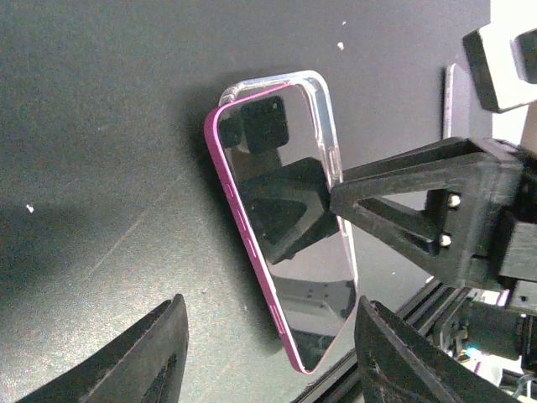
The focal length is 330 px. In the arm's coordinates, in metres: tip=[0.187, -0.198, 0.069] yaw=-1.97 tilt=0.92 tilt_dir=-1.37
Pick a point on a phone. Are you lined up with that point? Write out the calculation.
Phone: at (267, 138)
Going straight down, the gripper lands at: (164, 284)
Offset right in the image: about 0.043 m
Offset up in the image: about 0.066 m
Image right, in the arm's axes = (cos(yaw), sin(yaw)) = (cos(-1.97), sin(-1.97)) = (-0.389, -0.921)
Image up, in the arm's axes = (-sin(yaw), cos(yaw)) = (0.921, -0.389)
Move = offset right * image right + offset up * image up = 0.043 * (-0.389, -0.921) + 0.066 * (0.921, -0.389) = (0.044, -0.065) m
New position = tip + move = (0.187, -0.198) + (0.044, -0.065) = (0.231, -0.263) m
Distance to move = sqrt(0.044^2 + (-0.065)^2) = 0.078 m
Lined up (within 0.02 m)? 0.078 >= 0.02, so no
